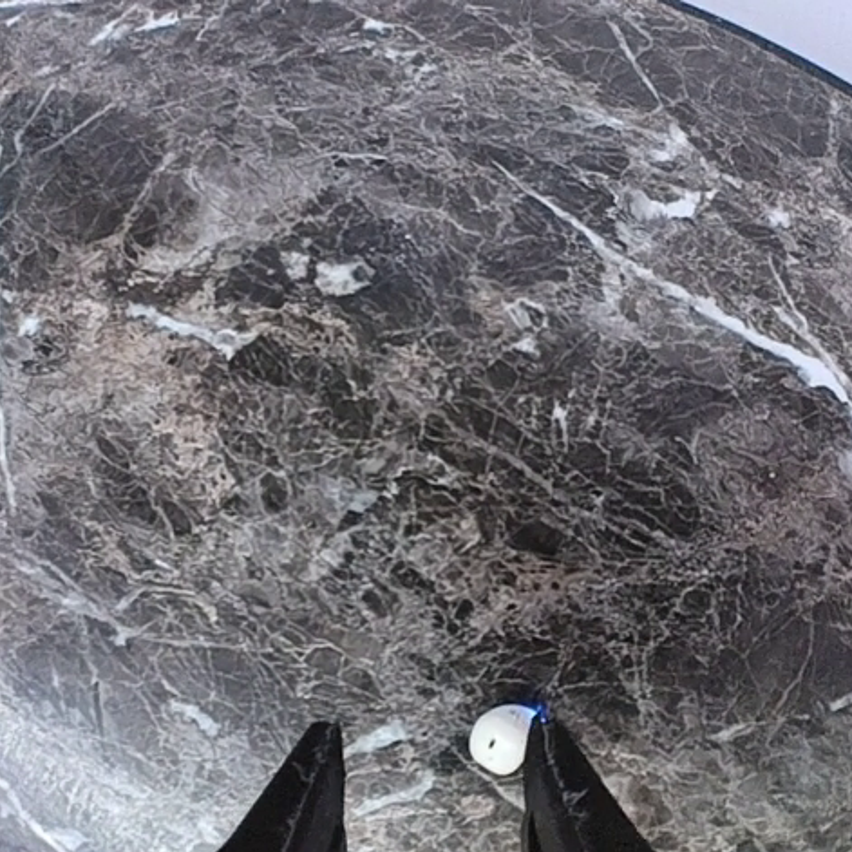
the small white pod lateral displacement:
right 0.6 inches
the small white pod depth (from camera):
5.4 inches
